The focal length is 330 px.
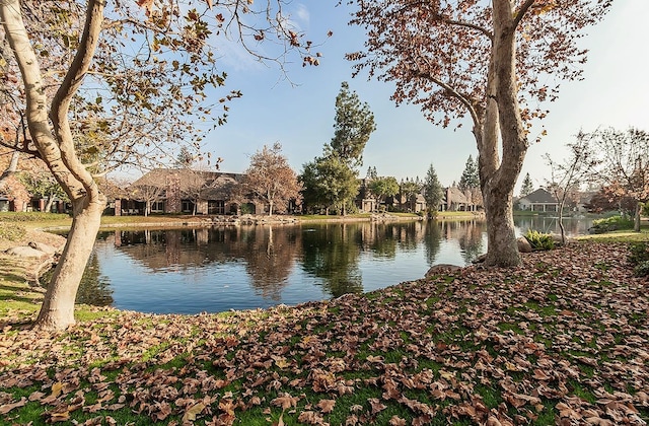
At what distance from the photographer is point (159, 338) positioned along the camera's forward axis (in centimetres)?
584

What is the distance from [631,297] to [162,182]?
4882cm

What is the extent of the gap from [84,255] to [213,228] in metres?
33.3

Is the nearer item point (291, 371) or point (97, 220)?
point (291, 371)

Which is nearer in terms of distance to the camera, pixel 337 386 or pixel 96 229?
pixel 337 386

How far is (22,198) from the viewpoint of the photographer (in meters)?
29.3

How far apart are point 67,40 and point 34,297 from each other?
26.1ft

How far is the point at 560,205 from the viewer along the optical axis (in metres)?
17.2

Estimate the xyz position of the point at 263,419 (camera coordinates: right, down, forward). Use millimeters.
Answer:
(-616, 2073, 3320)

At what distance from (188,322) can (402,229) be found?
119ft

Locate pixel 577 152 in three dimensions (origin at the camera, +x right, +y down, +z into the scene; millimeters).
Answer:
(12760, -3043, 16672)

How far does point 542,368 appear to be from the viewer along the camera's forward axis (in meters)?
3.95

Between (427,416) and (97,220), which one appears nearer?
(427,416)

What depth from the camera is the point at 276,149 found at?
166 ft

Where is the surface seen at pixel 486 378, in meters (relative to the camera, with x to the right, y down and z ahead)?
(1.85, 1.90, 3.78)

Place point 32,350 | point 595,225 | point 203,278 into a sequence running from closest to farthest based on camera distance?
point 32,350
point 203,278
point 595,225

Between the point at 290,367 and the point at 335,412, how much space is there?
1109 millimetres

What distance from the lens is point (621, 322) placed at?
5.20 metres

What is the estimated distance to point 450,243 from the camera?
27672 mm

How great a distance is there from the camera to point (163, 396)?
3.75m

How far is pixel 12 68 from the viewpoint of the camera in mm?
6250

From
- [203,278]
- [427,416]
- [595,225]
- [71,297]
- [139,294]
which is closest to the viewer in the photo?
[427,416]

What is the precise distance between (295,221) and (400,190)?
36.2m
